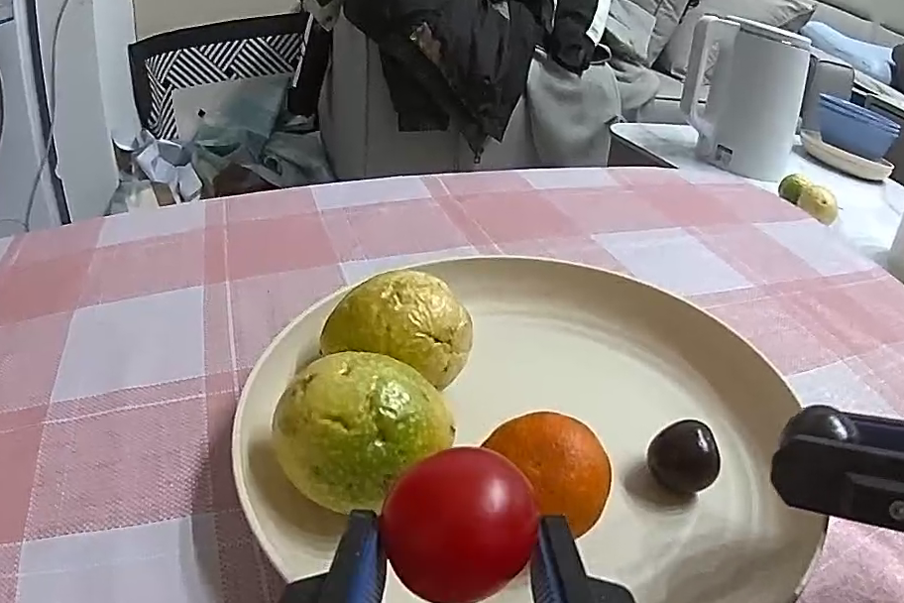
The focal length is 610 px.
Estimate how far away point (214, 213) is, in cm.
36.3
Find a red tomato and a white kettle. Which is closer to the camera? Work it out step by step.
Red tomato: at (460, 522), depth ≈ 10.8 cm
White kettle: at (746, 128), depth ≈ 73.4 cm
Comparison: 10.8 < 73.4
Closer: red tomato
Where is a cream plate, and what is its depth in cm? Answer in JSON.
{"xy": [614, 352], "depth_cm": 25.8}
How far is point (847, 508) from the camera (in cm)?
12.6
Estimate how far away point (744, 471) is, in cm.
20.6
